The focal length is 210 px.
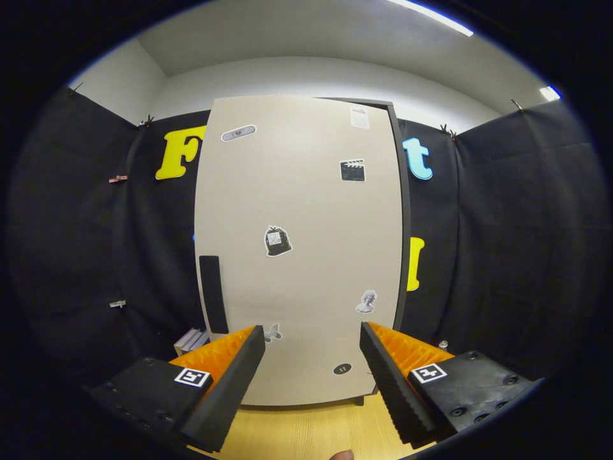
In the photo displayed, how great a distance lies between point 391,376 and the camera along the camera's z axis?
0.07m

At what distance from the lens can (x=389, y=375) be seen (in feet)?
0.24

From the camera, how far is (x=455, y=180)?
857mm

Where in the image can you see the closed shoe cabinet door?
[299, 249]

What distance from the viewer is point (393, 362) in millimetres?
81

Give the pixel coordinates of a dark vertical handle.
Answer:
[213,294]

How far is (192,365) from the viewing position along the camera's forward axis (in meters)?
0.07

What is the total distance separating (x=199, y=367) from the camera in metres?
0.07

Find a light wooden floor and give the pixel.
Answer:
(311, 431)
